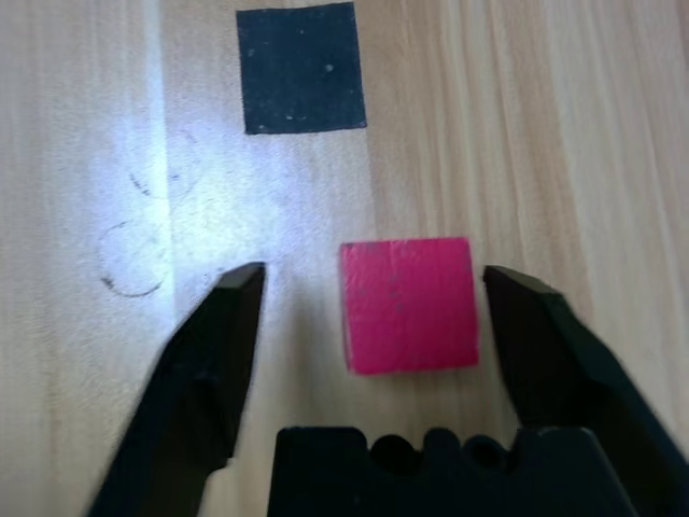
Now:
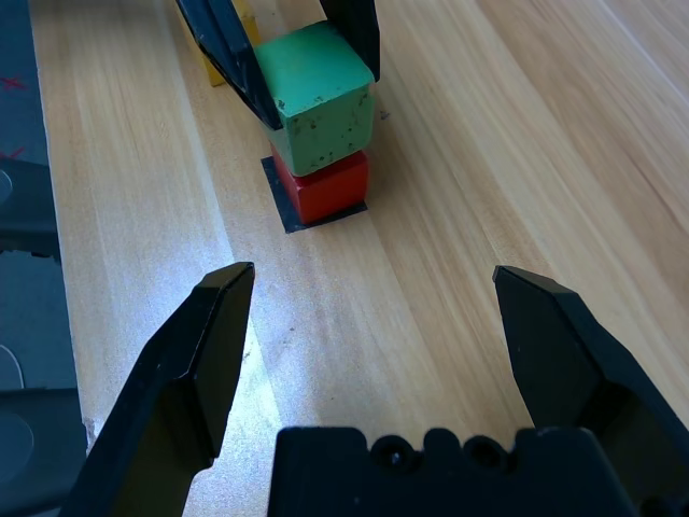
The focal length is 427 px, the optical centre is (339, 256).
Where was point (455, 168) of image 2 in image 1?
[510, 97]
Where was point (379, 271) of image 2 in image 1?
[356, 221]
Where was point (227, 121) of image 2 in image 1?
out of view
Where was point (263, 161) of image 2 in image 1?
[240, 14]
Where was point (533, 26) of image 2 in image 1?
out of view
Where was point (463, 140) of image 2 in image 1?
[536, 56]
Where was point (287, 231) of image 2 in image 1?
[248, 130]
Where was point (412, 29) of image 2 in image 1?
out of view
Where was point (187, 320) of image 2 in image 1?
on the gripper
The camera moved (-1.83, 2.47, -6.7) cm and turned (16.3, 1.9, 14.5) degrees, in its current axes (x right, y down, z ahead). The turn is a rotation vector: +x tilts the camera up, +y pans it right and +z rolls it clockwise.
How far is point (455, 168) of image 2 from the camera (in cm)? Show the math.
Match in image 1: (510, 97)
Lens distortion: small
Corrected for the turn = (510, 97) rotated by (-16.3, -1.9, -14.5) degrees = (456, 193)
Parallax in y = 193 - 168 = 25 px
Pixels from centre = 193 - 256 = -63 px
Depth = (focal length × move down - pixels from centre × move ahead) / parallax = (427 × 2.47 - (-63) × (-6.7)) / 25 = (1054.69 - 422.1) / 25 = 632.59 / 25 = 25.3 cm
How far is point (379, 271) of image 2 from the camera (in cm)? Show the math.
Match in image 1: (356, 221)
Lens distortion: small
Corrected for the turn = (356, 221) rotated by (-16.3, -1.9, -14.5) degrees = (348, 341)
Parallax in y = 341 - 271 = 70 px
Pixels from centre = 341 - 256 = 85 px
Depth = (focal length × move down - pixels from centre × move ahead) / parallax = (427 × 2.47 - 85 × (-6.7)) / 70 = (1054.69 - (-569.5)) / 70 = 1624.19 / 70 = 23.2 cm
